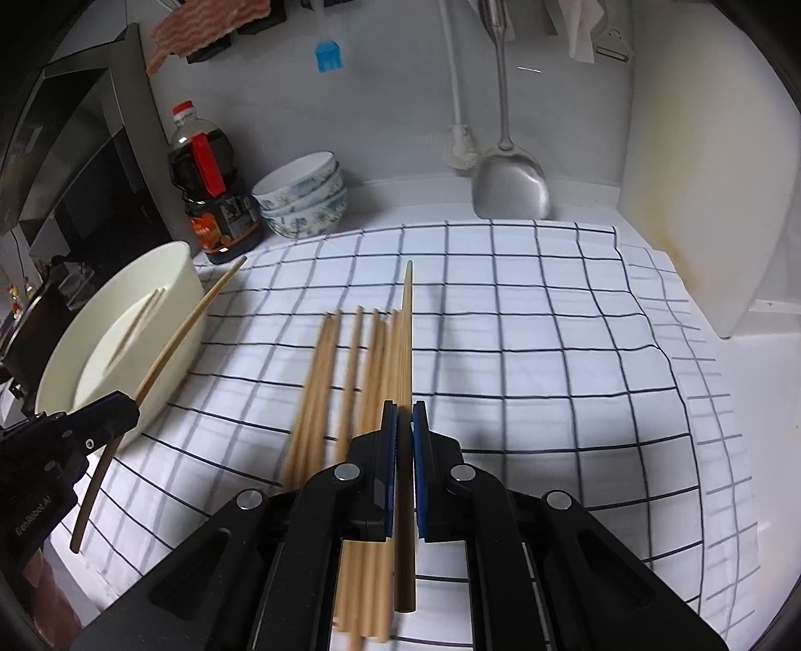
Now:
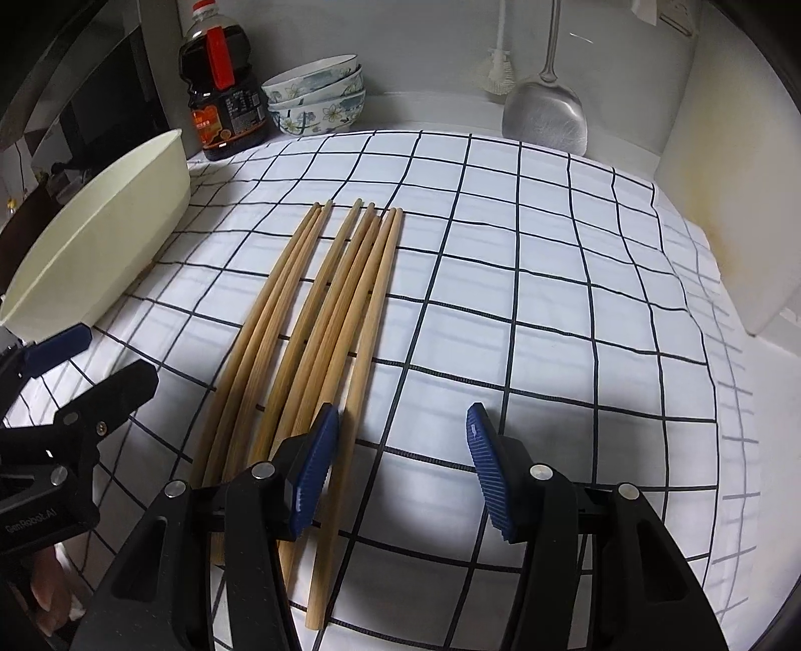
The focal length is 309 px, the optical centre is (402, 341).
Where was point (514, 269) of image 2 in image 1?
[500, 351]
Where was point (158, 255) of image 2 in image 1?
[191, 366]
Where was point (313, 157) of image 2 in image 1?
[313, 263]
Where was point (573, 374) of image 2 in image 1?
[557, 428]
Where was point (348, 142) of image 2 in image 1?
[341, 245]
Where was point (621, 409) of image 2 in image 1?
[600, 447]
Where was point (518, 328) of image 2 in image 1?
[509, 402]
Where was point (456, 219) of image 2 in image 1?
[446, 313]
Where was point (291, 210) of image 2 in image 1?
[305, 320]
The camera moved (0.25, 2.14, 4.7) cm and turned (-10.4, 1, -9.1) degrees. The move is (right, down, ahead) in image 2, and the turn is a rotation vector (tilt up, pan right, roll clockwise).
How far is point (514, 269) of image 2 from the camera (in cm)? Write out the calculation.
In image 1: (500, 351)
Lens distortion: too large to triangulate
Estimated depth ~ 17.0 cm
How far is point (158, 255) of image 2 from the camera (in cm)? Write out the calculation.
In image 1: (191, 366)
Lens distortion: too large to triangulate
Estimated depth ~ 20.3 cm
